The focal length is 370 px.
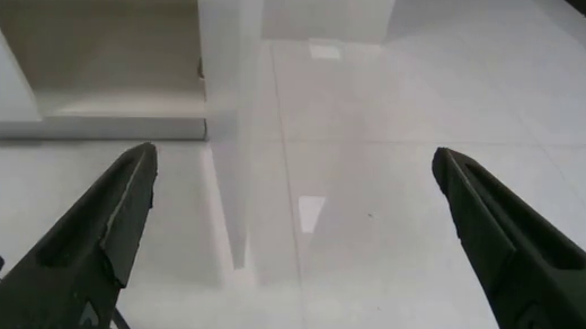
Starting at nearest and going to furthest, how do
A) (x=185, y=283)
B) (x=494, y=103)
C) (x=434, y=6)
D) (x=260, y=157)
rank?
(x=185, y=283) → (x=260, y=157) → (x=494, y=103) → (x=434, y=6)

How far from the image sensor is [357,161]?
1.01 m

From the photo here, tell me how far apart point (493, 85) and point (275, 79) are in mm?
780

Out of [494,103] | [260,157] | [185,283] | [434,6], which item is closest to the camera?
[185,283]

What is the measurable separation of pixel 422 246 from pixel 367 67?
695mm

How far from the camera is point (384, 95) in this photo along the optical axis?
122.3cm

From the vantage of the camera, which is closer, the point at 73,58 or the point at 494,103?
the point at 73,58

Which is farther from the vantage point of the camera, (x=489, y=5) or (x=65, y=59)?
(x=489, y=5)

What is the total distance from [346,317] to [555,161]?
0.84 metres

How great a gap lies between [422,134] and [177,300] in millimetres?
820

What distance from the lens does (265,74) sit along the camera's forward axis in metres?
1.20

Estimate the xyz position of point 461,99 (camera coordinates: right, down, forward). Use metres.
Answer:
(0.563, -0.217, 1.268)

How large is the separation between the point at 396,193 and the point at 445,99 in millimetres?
477

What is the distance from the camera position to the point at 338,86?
122.2 cm

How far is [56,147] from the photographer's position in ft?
2.92

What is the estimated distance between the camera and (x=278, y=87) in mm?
1176

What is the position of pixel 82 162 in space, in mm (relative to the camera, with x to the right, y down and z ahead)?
(-511, -4, 868)

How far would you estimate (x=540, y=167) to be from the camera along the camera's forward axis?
43.68 inches

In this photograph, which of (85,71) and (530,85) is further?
(530,85)

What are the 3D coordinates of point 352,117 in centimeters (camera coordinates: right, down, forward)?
(17.9, -14.1, 113.1)

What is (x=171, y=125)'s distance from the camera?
0.92m

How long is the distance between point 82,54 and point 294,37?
739 mm

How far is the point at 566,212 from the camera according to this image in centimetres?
100.8
